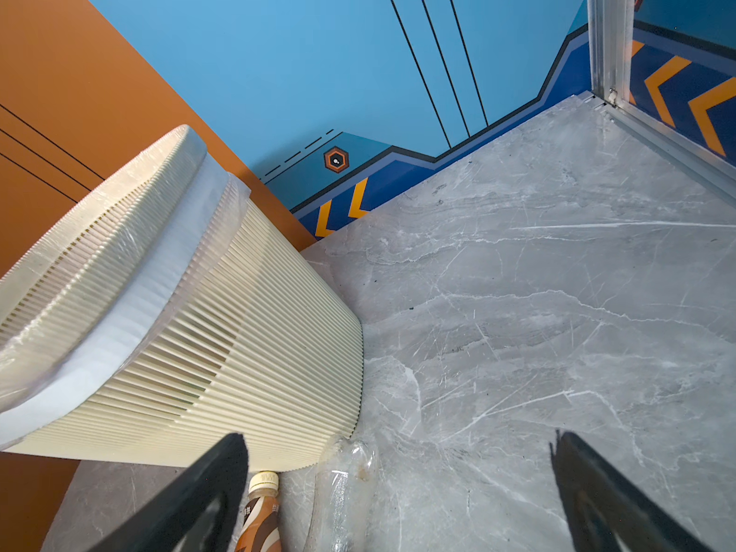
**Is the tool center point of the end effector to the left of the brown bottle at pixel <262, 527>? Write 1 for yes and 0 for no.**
0

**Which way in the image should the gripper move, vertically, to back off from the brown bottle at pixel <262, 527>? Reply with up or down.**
up

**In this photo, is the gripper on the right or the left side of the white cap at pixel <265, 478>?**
right

